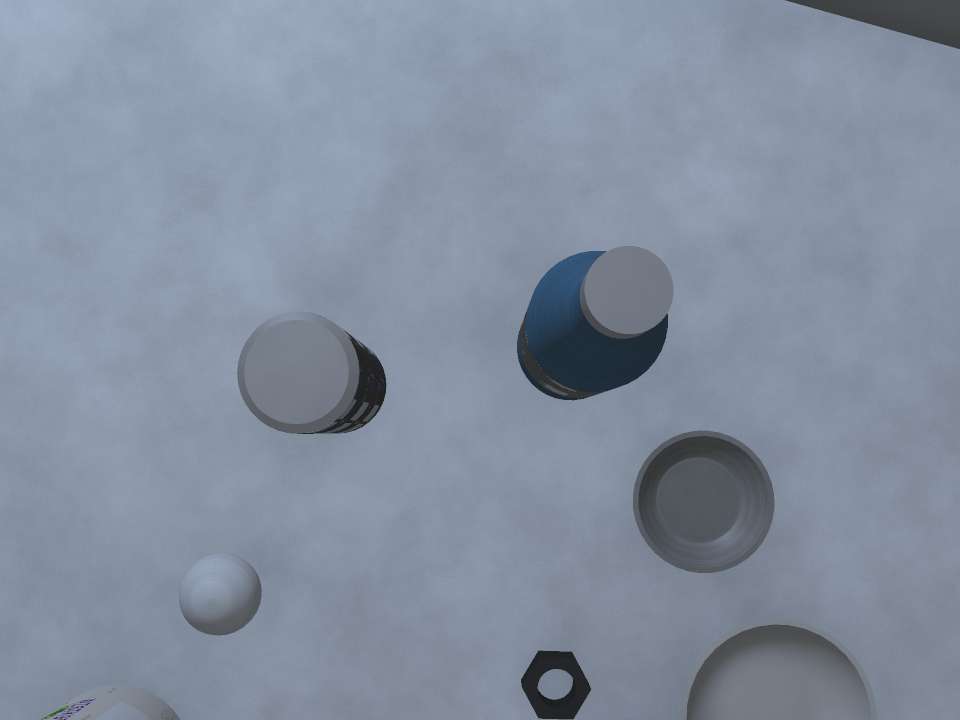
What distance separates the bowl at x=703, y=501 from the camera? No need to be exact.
56 cm
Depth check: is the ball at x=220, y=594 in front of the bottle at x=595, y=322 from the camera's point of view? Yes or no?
no
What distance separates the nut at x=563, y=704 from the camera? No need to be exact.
55 cm
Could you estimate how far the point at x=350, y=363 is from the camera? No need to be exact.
44 cm
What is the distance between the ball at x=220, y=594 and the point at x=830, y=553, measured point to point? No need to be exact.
33 cm
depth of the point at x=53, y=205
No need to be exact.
58 cm
